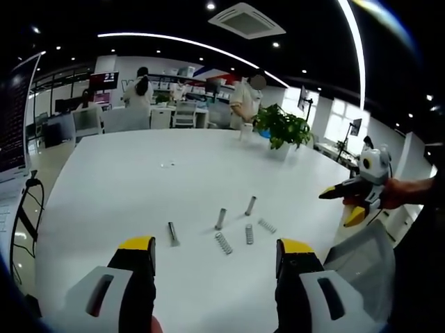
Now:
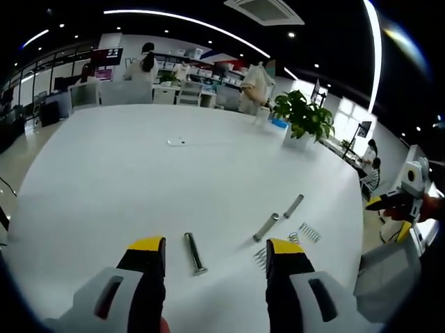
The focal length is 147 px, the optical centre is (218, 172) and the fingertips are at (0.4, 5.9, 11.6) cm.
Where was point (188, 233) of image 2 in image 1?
[169, 222]
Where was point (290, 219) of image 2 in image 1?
[251, 216]
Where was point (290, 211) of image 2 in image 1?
[249, 209]
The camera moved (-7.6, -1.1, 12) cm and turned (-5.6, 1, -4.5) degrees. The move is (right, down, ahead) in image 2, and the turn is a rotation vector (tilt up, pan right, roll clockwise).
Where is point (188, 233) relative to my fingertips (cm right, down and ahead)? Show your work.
Match in image 1: (169, 222)
Lens distortion: small
Without the rotation = (169, 222) rotated by (5.6, -1, 4.5) degrees = (164, 203)
Shift in y = 203 - 233 = -30 px
Pixels from centre = 203 - 172 = 31 px
Depth = (focal length * move down - pixels from centre * move ahead) / shift = (147 * (-1.1) - 31 * 12) / (-30) = (-161.7 - 372) / (-30) = -533.7 / (-30) = 17.8 cm
Right of the camera ~ -4.0 cm
Down from the camera ~ 7.9 cm
From the fingertips = (right, down, depth) - fingertips = (-4.0, 7.9, 17.8) - (0.4, 5.9, 11.6) = (-4.4, 2.0, 6.2) cm
Between the fingers? no
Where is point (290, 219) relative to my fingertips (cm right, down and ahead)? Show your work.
Match in image 1: (251, 216)
Lens distortion: too large to triangulate
Estimated depth ~ 27.0 cm
Right of the camera ~ 15.1 cm
Down from the camera ~ 9.8 cm
From the fingertips = (right, down, depth) - fingertips = (15.1, 9.8, 27.0) - (0.4, 5.9, 11.6) = (14.7, 3.9, 15.4) cm
Between the fingers? no
